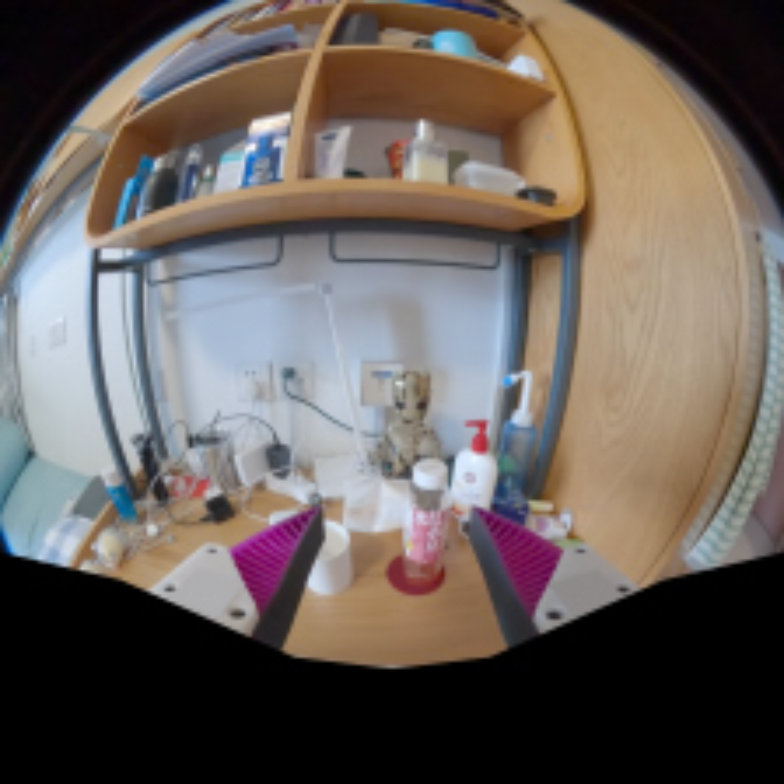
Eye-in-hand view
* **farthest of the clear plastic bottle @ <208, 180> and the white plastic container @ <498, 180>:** the clear plastic bottle
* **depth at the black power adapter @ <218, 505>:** 45.7 centimetres
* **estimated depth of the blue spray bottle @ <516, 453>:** 53.7 centimetres
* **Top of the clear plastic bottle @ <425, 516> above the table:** 19.6 centimetres
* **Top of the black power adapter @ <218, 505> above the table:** 5.7 centimetres
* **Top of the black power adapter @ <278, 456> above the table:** 9.2 centimetres
